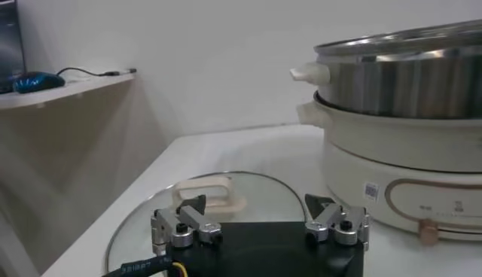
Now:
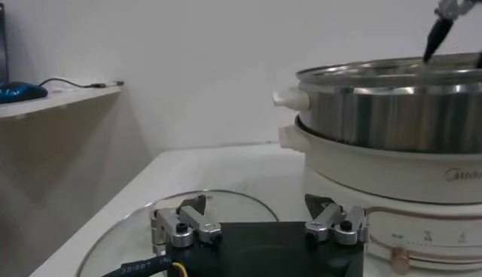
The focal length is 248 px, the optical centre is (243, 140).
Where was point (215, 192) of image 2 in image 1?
[234, 173]
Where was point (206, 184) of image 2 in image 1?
[225, 166]
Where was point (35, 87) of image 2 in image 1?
[53, 76]
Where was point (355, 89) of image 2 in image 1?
[378, 57]
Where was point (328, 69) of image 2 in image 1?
[349, 43]
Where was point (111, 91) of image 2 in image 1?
[124, 79]
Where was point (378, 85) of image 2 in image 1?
[403, 50]
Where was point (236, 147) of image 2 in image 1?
[250, 129]
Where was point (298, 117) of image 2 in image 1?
[317, 92]
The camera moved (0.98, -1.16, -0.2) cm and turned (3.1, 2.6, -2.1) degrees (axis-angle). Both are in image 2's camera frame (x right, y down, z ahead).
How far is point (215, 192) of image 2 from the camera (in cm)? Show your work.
Same point in image 1: (234, 173)
Lens distortion: small
Corrected for the turn = (234, 173) rotated by (-3.1, -2.6, 2.1) degrees = (221, 186)
Disparity in x = 221 - 215 = 6 px, too small to triangulate
Depth ≈ 47.8 cm
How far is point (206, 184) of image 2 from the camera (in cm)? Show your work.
Same point in image 1: (225, 166)
Lens distortion: small
Corrected for the turn = (225, 166) rotated by (-3.1, -2.6, 2.1) degrees = (212, 179)
Disparity in x = 212 - 206 = 6 px, too small to triangulate
Depth ≈ 52.3 cm
